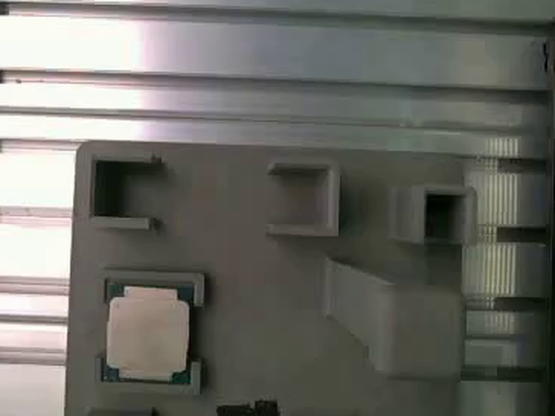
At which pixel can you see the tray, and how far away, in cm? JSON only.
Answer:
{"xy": [247, 264], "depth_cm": 33.9}

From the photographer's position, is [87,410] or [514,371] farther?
[514,371]

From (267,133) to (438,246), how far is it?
4.53 inches

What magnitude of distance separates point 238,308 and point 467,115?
172 mm

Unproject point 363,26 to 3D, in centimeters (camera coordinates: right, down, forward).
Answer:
(4.9, -10.5, 35.4)

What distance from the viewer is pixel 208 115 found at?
34.5 cm

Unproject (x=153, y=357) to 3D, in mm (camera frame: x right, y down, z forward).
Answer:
(-66, 80, 319)

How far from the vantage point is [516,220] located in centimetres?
36.2

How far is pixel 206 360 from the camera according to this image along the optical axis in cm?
33.6

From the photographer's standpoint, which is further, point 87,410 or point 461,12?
point 461,12

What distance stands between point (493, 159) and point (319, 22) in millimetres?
128

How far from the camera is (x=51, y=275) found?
0.335 m

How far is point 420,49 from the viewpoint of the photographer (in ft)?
1.169

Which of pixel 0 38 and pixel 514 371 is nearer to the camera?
pixel 0 38

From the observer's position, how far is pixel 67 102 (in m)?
0.337

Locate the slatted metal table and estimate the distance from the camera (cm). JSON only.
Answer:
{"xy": [264, 5], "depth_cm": 34.7}

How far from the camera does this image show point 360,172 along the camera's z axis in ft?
1.137

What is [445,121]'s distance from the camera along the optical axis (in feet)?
1.175

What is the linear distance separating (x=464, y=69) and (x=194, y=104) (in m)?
0.157
